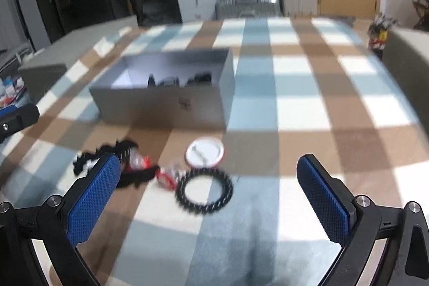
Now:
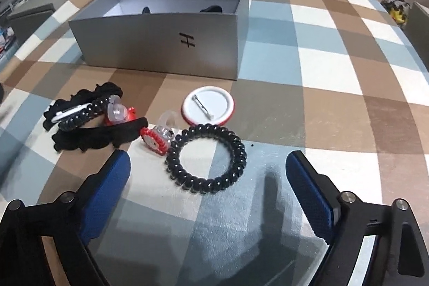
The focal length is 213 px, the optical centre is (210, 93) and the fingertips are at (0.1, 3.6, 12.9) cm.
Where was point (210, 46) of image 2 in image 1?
[203, 107]
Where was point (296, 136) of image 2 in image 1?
[272, 169]
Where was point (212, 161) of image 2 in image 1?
[209, 192]
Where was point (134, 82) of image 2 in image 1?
[146, 137]
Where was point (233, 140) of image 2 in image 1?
[223, 176]
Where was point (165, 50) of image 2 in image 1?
[169, 111]
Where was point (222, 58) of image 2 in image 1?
[213, 115]
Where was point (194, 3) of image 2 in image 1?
[190, 69]
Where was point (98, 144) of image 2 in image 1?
[121, 184]
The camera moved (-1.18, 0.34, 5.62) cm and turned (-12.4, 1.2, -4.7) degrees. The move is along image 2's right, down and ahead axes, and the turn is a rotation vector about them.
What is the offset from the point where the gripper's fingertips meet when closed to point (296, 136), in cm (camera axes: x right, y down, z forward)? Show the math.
Same point in image 1: (272, 169)
Lens distortion: small
Corrected for the turn = (272, 169) rotated by (12.4, -1.2, 4.7) degrees = (260, 124)
Disparity in x = 260 - 296 = -36 px
Pixels from centre = 260 - 210 = 50 px
Depth = (focal length * move right - pixels from centre * move ahead) / disparity = (213 * (-1.18) - 50 * 5.62) / (-36) = (-251.34 - 281) / (-36) = -532.34 / (-36) = 14.8 cm
Right of the camera: about 6.5 cm
Down from the camera: about 3.2 cm
Offset = (right, down, depth) - fingertips = (6.5, 3.2, 14.8) - (0.1, 3.6, 12.9) = (6.4, -0.4, 1.9) cm
Would closing now pinch that exact spot? no
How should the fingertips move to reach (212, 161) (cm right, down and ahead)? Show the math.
Same point in image 1: (209, 192)
Lens distortion: too large to triangulate
Depth by eye: about 13.8 cm
Right of the camera: about 0.2 cm
Down from the camera: about 4.6 cm
Offset = (right, down, depth) - fingertips = (0.2, 4.6, 13.8) - (0.1, 3.6, 12.9) = (0.1, 1.0, 0.9) cm
Would closing now pinch that exact spot? maybe
